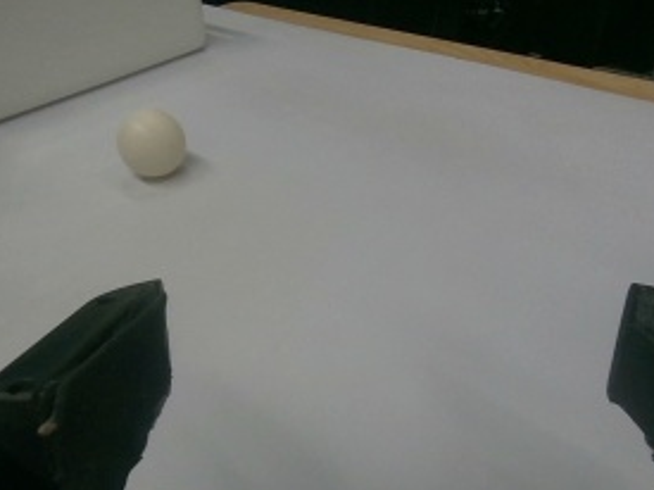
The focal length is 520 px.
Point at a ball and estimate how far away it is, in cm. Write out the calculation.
Location: (151, 143)
Edge pixels: (152, 110), (152, 179)
Apparent size = 179 − 110 = 69 px
Actual size ≈ 4.0 cm
Depth = focal length × actual size ÷ apparent size = 520 × 4.0 ÷ 69 = 30.1 cm
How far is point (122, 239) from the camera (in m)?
0.274
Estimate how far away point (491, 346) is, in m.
0.209
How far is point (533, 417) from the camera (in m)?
0.184
